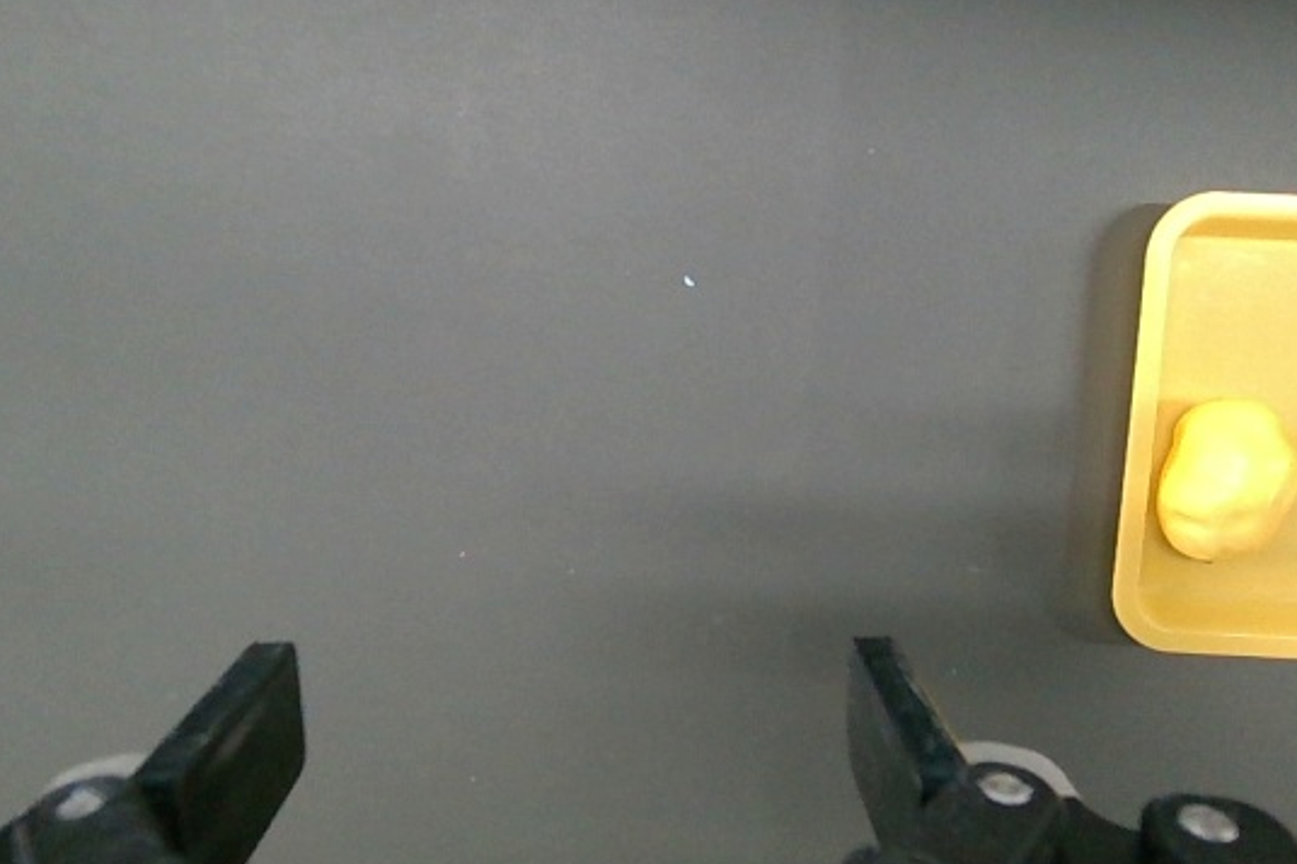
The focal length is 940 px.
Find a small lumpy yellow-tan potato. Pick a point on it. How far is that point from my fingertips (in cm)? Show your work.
Where the fingertips would meet: at (577, 701), depth ≈ 16.4 cm
Small lumpy yellow-tan potato: at (1228, 487), depth ≈ 50.2 cm
Ahead = object depth − fingertip depth = 50.2 − 16.4 = 33.8 cm
Right of the fingertips ≈ 32.9 cm
Down from the fingertips ≈ 1.4 cm
Distance = √(ahead² + right² + down²) = √(33.8² + 32.9² + 1.4²) = 47.2 cm
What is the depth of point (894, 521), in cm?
56.3
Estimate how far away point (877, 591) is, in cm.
56.8
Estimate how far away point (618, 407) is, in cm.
56.0
